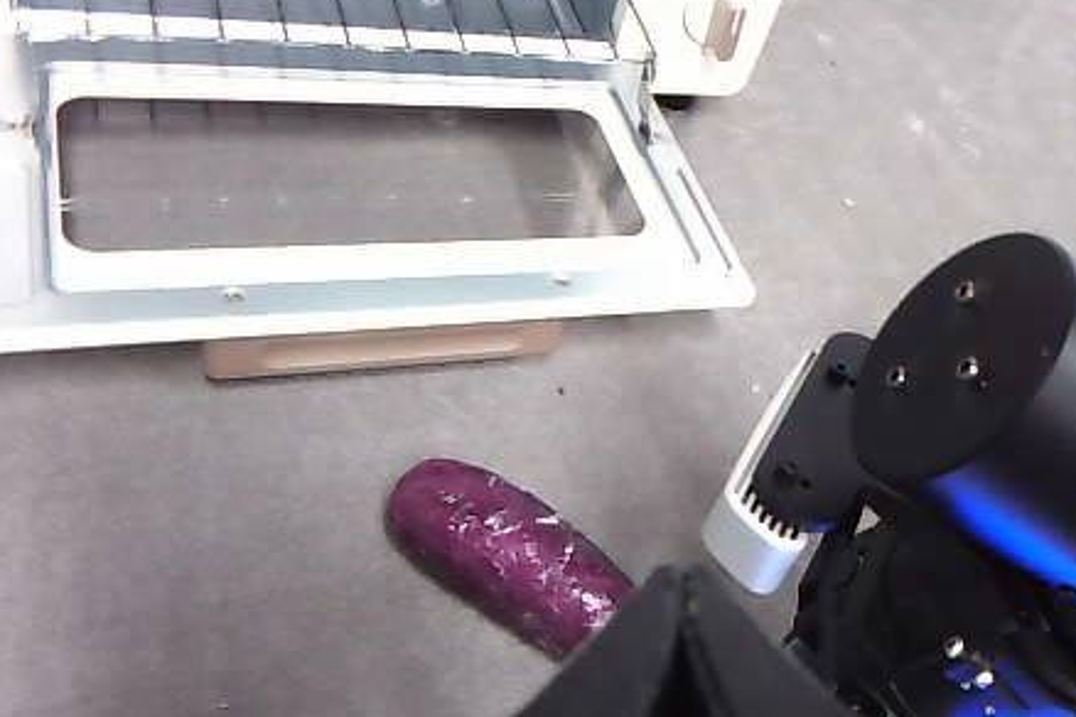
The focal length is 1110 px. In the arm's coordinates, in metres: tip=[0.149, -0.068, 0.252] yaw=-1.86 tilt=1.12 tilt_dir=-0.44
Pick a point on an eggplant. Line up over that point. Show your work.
Eggplant: at (502, 556)
Spot straight below the gripper: below the picture
Gap right in the picture ≈ 0.001 m
Gap up in the picture ≈ 0.151 m
Picture right, in the arm's axes = (cos(yaw), sin(yaw)) = (cos(-1.86), sin(-1.86)) = (-0.285, -0.958)
Picture up, in the arm's axes = (-sin(yaw), cos(yaw)) = (0.958, -0.285)
Move = gap right × picture right + gap up × picture up = 0.001 × (-0.285, -0.958) + 0.151 × (0.958, -0.285) = (0.144, -0.044) m
Goal = tip + move = (0.149, -0.068) + (0.144, -0.044) = (0.293, -0.112) m
Distance to move = √(0.144² + (-0.044)²) = 0.151 m
Already lined up (within 0.02 m)? 0.151 ≥ 0.02, so no
